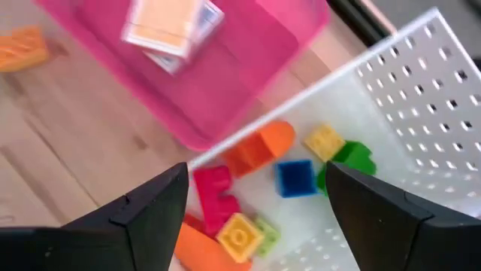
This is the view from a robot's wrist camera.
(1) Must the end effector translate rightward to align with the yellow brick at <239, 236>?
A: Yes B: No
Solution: B
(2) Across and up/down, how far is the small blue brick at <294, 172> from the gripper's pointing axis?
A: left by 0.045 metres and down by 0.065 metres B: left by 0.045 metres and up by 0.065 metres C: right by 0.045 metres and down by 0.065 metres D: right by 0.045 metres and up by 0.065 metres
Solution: C
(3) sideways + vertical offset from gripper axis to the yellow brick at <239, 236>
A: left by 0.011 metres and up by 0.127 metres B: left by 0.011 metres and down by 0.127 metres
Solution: B
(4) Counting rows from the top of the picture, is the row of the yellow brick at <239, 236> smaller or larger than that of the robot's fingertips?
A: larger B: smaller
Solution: A
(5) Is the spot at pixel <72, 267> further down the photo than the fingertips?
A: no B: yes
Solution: B
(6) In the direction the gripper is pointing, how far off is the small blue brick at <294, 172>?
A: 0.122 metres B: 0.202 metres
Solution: A
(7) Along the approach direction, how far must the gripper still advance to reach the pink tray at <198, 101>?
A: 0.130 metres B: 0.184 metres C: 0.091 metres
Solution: B
